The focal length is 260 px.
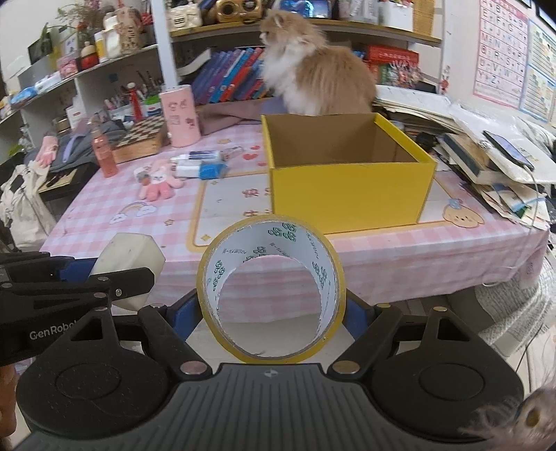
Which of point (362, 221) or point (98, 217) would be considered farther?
point (98, 217)

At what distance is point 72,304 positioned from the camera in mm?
88

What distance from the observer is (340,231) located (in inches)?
14.90

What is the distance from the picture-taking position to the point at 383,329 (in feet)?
0.24

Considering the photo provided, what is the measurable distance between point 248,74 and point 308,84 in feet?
1.05

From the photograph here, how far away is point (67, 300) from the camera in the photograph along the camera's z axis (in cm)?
9.0

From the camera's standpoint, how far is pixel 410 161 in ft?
1.22

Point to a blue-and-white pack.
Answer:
(200,170)

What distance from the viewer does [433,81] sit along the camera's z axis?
712mm

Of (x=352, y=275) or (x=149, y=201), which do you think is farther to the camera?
(x=149, y=201)

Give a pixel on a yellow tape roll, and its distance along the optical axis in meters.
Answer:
(271, 288), 0.403 meters

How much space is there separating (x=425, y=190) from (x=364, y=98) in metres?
0.36

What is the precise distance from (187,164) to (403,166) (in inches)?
16.38

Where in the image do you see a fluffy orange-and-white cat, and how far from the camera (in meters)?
(313, 76), 0.546 meters

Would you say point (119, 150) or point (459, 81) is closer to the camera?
point (119, 150)

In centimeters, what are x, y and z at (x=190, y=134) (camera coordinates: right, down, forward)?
(-21.2, -26.3, 65.3)

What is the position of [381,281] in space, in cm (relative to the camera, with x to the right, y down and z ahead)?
(19.2, 8.6, 40.9)

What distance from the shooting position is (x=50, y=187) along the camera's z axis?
58.9 cm

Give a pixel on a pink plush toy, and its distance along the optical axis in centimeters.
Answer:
(158, 184), 50.8 centimeters

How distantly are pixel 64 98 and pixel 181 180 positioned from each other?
3.643ft

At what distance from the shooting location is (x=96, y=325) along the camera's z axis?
70 millimetres

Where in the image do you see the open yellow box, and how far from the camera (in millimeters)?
[348, 173], 311 millimeters
